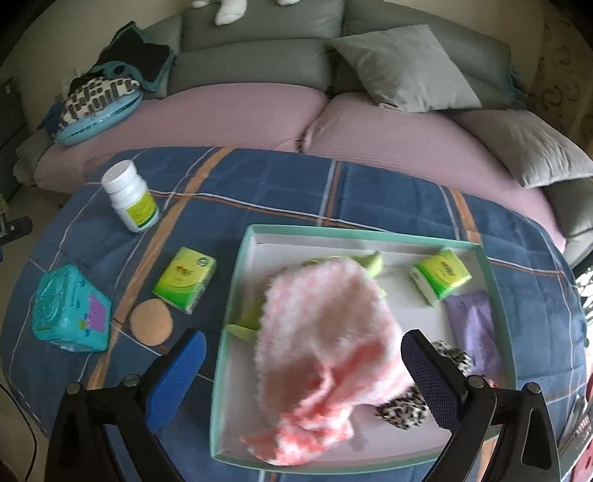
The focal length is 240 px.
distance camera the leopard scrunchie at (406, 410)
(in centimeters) 14.0
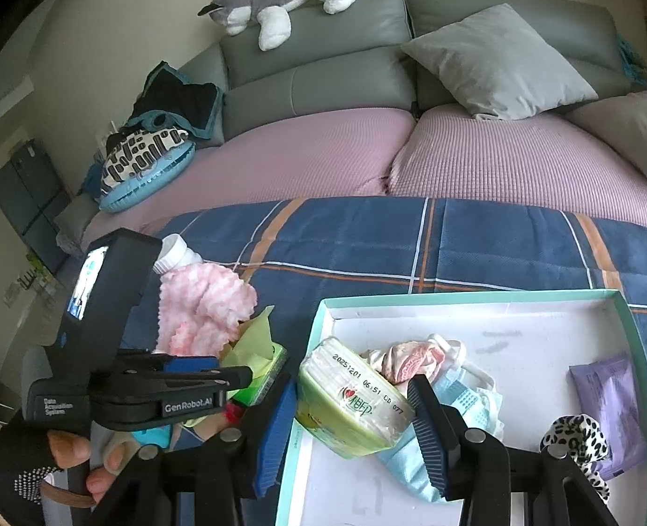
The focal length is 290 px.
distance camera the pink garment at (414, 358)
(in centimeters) 18.9
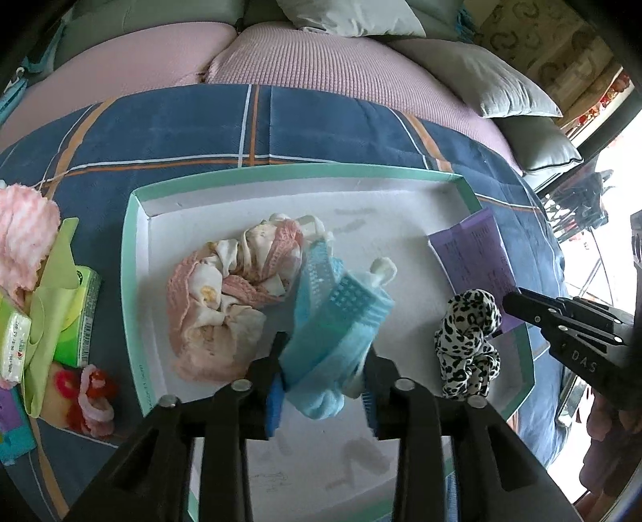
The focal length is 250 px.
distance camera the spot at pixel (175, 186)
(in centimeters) 12.8
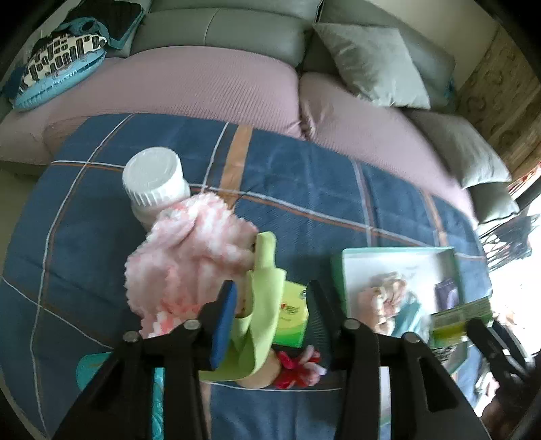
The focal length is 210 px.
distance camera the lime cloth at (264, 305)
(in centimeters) 15.0
